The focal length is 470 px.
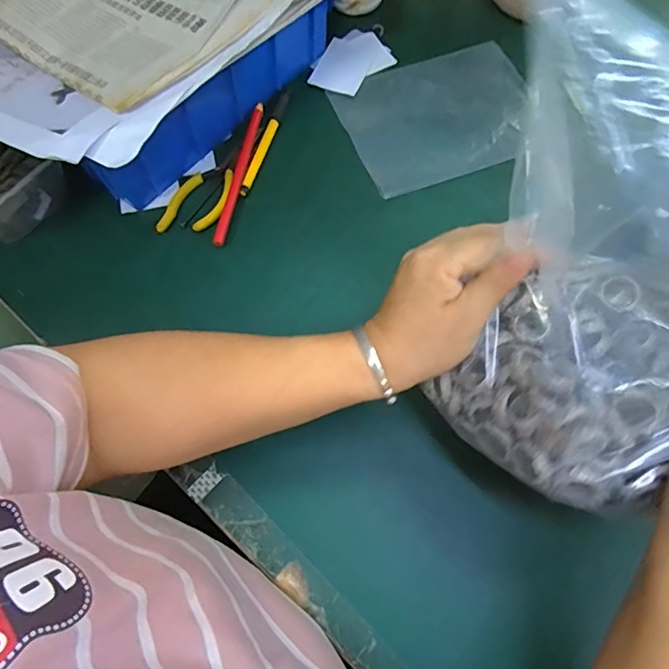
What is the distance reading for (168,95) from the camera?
0.349m

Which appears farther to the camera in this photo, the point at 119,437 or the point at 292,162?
the point at 292,162

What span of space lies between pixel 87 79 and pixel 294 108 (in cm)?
19.1

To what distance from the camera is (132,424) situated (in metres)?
0.255

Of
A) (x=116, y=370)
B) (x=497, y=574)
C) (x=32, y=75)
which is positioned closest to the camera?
(x=116, y=370)

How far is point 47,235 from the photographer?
1.367 feet

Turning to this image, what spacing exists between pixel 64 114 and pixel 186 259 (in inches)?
5.28

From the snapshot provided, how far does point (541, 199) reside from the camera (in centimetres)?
23.9

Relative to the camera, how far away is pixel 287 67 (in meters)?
0.466

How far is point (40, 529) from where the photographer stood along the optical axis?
19.8 cm

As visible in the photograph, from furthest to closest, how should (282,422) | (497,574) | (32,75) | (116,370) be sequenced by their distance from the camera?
(32,75)
(497,574)
(282,422)
(116,370)

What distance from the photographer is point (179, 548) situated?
25.8cm

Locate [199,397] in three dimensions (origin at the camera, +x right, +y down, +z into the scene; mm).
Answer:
(-76, 35, 265)

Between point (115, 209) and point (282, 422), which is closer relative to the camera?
point (282, 422)

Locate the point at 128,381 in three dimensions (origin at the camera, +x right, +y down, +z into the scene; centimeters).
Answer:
(-11.2, 2.6, 25.6)

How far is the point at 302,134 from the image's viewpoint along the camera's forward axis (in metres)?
0.466

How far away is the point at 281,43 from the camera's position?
1.390 feet

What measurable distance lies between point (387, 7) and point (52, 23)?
351mm

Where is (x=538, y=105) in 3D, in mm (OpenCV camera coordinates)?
(89, -101, 206)

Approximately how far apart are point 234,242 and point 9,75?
0.210 metres

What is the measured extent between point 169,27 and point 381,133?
20.4 centimetres

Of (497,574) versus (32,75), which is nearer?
(497,574)
